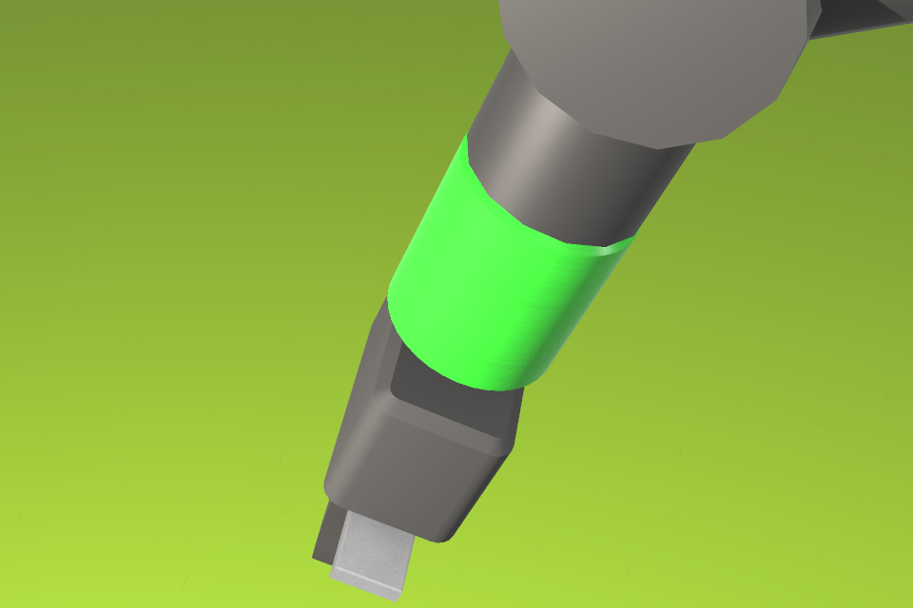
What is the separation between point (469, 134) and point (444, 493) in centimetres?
9.9

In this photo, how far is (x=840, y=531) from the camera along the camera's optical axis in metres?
1.655

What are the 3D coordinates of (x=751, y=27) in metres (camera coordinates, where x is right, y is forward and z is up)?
(0.056, 0.262, 0.053)

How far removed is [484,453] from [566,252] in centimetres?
6.2

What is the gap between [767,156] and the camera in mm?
2376

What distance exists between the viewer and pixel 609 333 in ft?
6.399

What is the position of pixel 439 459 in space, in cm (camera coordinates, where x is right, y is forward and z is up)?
(-0.4, 36.1, -4.1)

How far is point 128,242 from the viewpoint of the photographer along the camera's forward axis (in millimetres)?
2082

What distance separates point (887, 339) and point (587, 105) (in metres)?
1.785

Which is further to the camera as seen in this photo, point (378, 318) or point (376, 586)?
point (378, 318)

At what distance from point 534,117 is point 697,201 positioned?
6.493 ft

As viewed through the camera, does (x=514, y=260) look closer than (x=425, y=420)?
Yes

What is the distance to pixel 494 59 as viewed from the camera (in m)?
2.631

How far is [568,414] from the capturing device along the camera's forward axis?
1.806 m

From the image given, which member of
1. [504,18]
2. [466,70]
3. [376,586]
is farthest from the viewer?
[466,70]

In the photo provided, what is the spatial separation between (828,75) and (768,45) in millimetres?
2493

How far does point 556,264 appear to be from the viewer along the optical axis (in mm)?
329

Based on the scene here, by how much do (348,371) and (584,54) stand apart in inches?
62.74

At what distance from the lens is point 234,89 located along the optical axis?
2.488 metres

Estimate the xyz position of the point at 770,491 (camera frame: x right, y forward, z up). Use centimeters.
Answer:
(39.1, 170.5, -23.4)

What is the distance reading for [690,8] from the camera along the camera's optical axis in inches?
10.43

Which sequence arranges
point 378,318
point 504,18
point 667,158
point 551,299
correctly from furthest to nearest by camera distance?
1. point 378,318
2. point 551,299
3. point 667,158
4. point 504,18

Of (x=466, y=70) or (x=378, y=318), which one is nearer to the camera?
(x=378, y=318)
